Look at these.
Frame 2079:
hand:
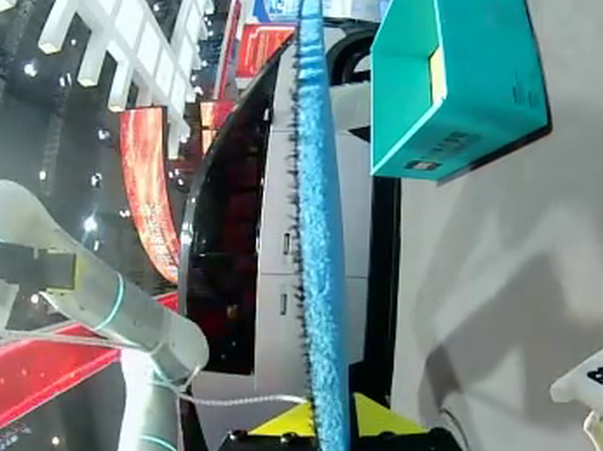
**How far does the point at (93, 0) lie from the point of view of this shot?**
5.01 meters

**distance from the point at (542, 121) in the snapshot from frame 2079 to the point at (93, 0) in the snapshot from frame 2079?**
7.41 meters

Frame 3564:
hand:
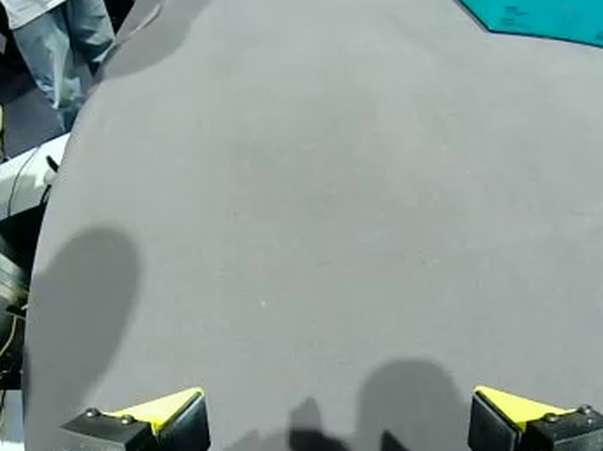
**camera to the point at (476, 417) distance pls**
0.09 meters

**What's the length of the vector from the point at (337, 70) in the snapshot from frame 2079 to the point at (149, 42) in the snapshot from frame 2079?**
5.98 meters

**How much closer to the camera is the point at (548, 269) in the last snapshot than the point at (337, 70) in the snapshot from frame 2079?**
2.54 meters

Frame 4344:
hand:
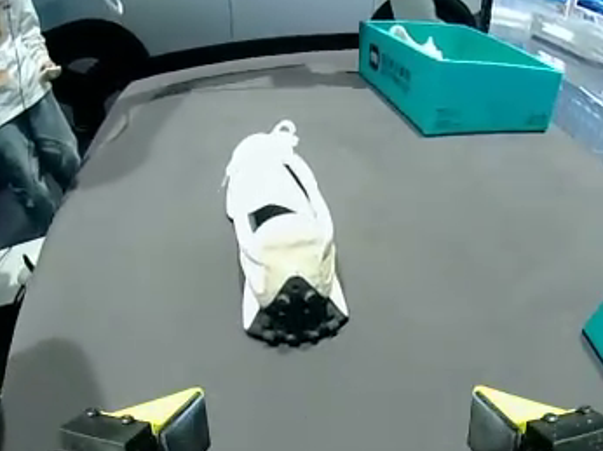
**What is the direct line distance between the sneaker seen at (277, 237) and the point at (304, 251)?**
0.02 meters

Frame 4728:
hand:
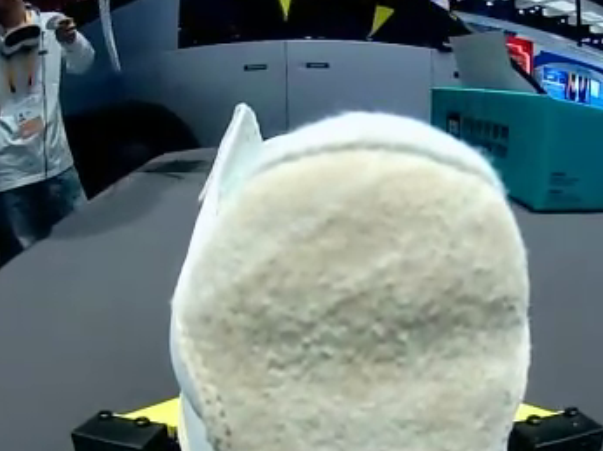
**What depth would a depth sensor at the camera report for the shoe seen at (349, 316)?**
0.05 meters

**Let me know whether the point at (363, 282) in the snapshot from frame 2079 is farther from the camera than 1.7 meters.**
Yep

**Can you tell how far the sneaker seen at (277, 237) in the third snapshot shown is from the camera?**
0.26 meters

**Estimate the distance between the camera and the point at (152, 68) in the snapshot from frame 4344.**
2.35 meters

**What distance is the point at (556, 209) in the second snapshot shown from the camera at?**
0.29 meters

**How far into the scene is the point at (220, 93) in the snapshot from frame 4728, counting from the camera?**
2.38 meters

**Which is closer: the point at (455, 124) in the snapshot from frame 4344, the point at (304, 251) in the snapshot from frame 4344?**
The point at (304, 251) in the snapshot from frame 4344

